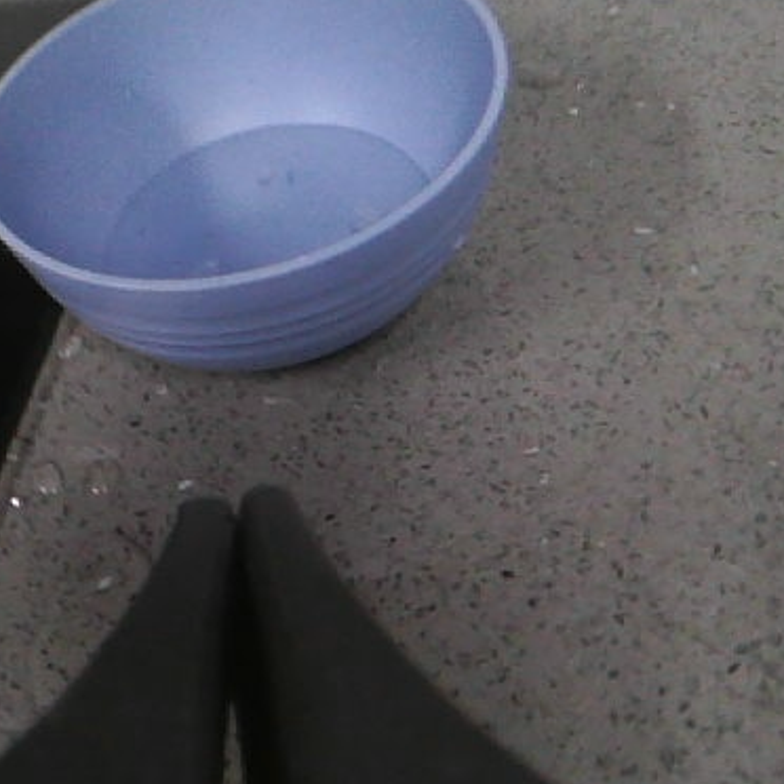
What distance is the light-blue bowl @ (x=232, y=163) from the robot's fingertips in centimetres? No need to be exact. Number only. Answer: 24
